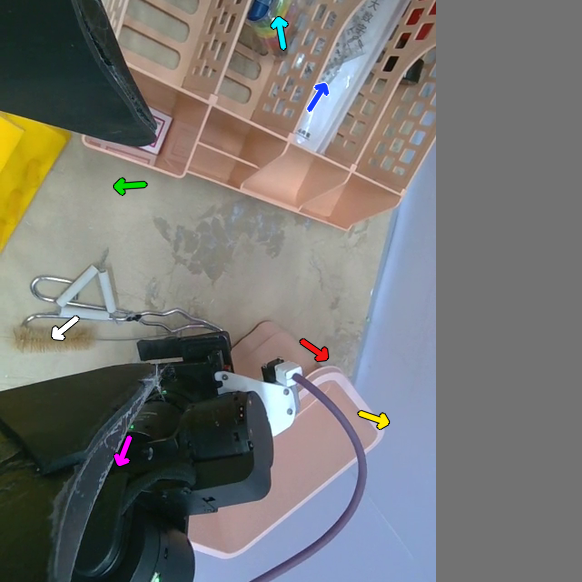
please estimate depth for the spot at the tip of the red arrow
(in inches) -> ~25.7 inches
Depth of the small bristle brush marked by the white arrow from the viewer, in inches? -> ~17.5 inches
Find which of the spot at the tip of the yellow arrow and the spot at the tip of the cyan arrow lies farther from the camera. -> The spot at the tip of the yellow arrow
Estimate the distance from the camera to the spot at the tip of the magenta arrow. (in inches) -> ~10.9 inches
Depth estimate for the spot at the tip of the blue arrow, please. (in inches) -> ~14.6 inches
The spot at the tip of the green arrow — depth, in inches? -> ~15.2 inches
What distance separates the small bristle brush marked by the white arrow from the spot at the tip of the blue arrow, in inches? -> ~15.5 inches
